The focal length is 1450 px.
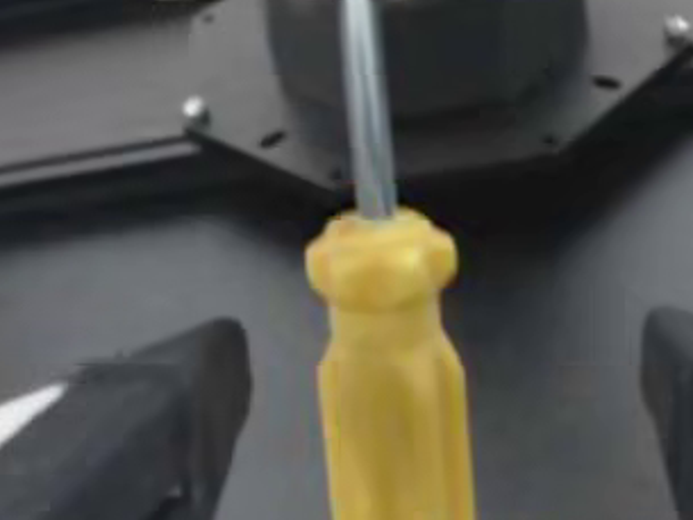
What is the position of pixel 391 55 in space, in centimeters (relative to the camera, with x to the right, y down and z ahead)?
(1.7, -7.5, 53.8)

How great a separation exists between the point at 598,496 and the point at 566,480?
12mm

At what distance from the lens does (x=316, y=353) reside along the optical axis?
494 millimetres

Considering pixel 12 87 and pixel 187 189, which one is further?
pixel 12 87

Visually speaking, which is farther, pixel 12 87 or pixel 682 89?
pixel 12 87

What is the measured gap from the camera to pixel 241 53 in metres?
0.61

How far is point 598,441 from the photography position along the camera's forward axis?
43.7cm

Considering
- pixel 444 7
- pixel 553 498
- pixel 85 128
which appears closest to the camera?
pixel 553 498

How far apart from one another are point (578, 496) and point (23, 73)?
14.85 inches

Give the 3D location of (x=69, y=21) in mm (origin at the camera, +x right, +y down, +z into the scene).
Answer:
(-135, -116, 720)

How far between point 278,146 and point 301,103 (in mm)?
26

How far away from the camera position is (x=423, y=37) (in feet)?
1.75

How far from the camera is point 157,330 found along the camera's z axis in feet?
1.71

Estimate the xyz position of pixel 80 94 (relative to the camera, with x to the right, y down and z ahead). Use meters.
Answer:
(-0.119, -0.074, 0.663)

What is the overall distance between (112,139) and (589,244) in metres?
0.21

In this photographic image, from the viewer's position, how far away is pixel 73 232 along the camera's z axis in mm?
579

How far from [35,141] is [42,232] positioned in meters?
0.07

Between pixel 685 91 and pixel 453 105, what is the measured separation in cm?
9.5

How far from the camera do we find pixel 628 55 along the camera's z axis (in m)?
0.56

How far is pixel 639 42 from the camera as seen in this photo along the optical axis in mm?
566

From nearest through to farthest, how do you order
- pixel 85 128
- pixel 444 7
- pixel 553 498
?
1. pixel 553 498
2. pixel 444 7
3. pixel 85 128

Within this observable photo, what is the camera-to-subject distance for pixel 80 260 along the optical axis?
563 millimetres
